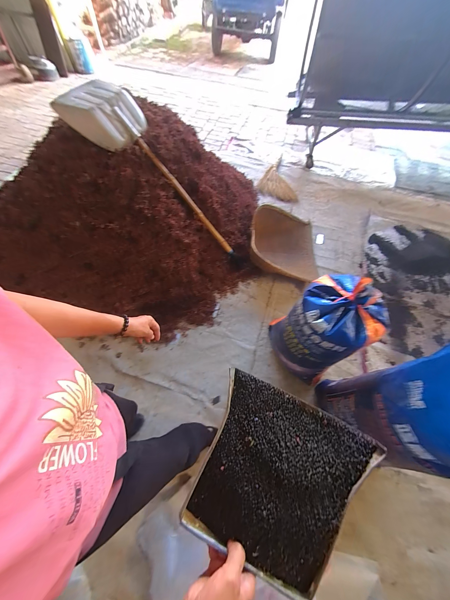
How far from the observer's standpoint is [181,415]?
3.777 feet

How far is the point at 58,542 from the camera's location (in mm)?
214

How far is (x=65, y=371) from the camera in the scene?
0.948ft

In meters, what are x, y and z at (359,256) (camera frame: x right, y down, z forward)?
(1.068, -0.344, 1.704)

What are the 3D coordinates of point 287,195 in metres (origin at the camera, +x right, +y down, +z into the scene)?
(0.554, -0.932, 1.914)

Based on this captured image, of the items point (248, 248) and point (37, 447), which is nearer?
point (37, 447)

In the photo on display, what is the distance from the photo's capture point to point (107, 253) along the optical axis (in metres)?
1.230

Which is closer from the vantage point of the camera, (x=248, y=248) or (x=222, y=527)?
(x=222, y=527)

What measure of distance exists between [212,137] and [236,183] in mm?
1075

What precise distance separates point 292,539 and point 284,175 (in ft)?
7.841

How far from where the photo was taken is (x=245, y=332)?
1381 mm

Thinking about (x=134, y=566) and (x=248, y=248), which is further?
(x=248, y=248)

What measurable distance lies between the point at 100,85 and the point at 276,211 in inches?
49.00

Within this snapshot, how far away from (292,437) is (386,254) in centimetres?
187.5

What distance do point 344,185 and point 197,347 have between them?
2053mm

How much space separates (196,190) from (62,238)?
31.53 inches

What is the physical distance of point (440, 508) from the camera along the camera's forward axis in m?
0.978

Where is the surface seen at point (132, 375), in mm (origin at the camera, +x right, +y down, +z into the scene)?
(-525, 426, 1215)

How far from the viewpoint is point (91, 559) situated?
0.865 meters

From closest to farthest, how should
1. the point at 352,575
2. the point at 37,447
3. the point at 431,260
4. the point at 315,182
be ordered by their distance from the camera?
the point at 37,447 → the point at 352,575 → the point at 431,260 → the point at 315,182

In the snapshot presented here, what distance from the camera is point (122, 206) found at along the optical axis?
1171 mm

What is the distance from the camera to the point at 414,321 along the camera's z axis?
4.727 ft

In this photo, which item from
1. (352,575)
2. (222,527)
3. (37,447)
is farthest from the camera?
(352,575)
